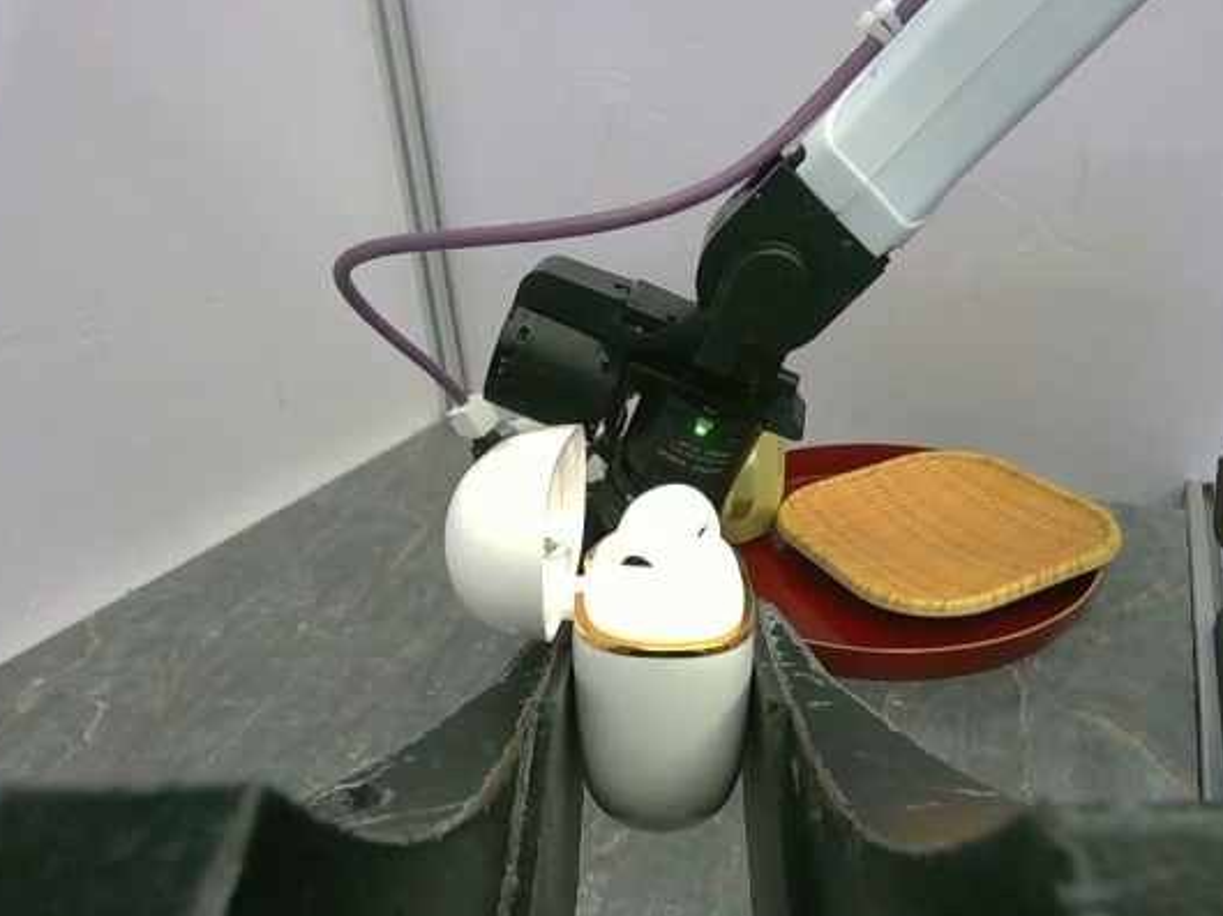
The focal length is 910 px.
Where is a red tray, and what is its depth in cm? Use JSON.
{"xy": [859, 642], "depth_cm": 54.9}
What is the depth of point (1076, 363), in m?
0.726
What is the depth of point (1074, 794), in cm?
44.0
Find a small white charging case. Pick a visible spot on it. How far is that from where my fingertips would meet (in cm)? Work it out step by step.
Where the fingertips would meet: pixel (670, 626), depth ≈ 14.9 cm
Small white charging case: pixel (658, 607), depth ≈ 10.8 cm
Forward = object depth - fingertip depth = 10.8 - 14.9 = -4.1 cm
Right of the fingertips ≈ -0.1 cm
Down from the fingertips ≈ -0.7 cm
Straight-line distance = √(forward² + right² + down²) = √((-4.1)² + (-0.1)² + (-0.7)²) = 4.2 cm
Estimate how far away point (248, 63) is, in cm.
72.6
